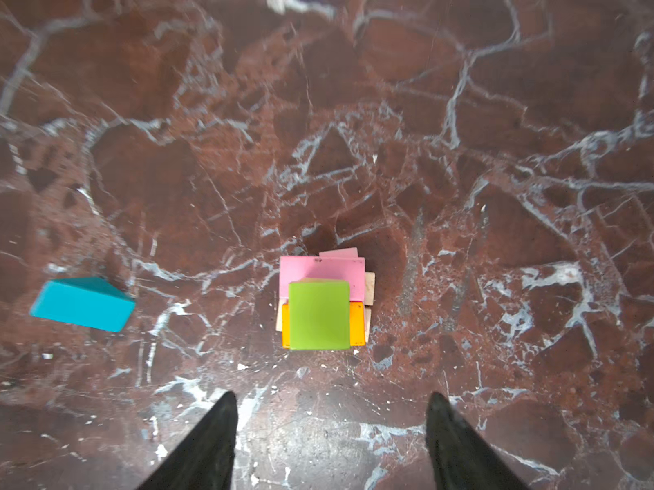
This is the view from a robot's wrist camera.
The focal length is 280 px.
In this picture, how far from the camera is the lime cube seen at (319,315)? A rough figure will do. roughly 15 cm
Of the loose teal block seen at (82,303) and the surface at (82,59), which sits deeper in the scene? the surface at (82,59)
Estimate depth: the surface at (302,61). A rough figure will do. roughly 25 cm
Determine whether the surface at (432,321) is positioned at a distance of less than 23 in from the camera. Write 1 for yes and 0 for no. 1
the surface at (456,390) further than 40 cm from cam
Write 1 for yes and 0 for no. 0
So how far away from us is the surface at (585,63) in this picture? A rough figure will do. roughly 25 cm
